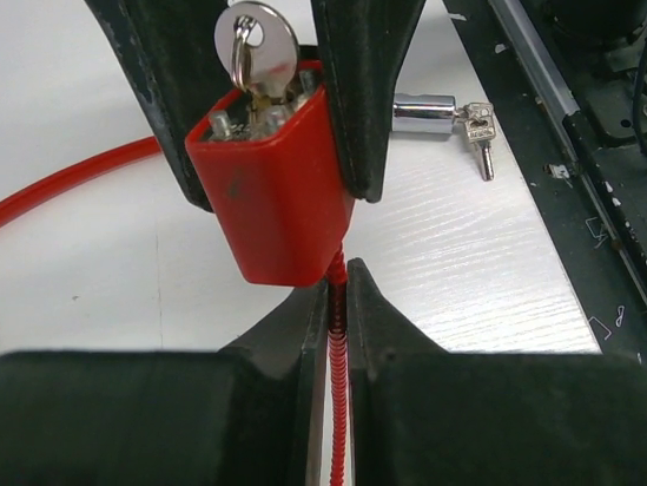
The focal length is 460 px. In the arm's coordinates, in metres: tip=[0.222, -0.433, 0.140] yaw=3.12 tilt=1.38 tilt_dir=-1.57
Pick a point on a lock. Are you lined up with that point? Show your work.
Lock: pixel (265, 162)
Going straight down, the gripper lands at: (336, 266)
Gap right in the picture: about 0.000 m
Gap up in the picture: about -0.014 m (as if seen from straight overhead; perspective puts the point's pixel above the landing spot)
Picture right, in the arm's axes = (cos(yaw), sin(yaw)) = (cos(3.12), sin(3.12)) = (-1.000, 0.022)
Picture up, in the arm's axes = (-sin(yaw), cos(yaw)) = (-0.022, -1.000)
Move = gap right * picture right + gap up * picture up = 0.000 * (-1.000, 0.022) + (-0.014) * (-0.022, -1.000) = (0.000, 0.014) m
New position = tip + move = (0.222, -0.433) + (0.000, 0.014) = (0.222, -0.419) m
Length of the move = sqrt(0.000^2 + 0.014^2) = 0.014 m
Lined up (within 0.02 m)? 0.014 < 0.02, so yes
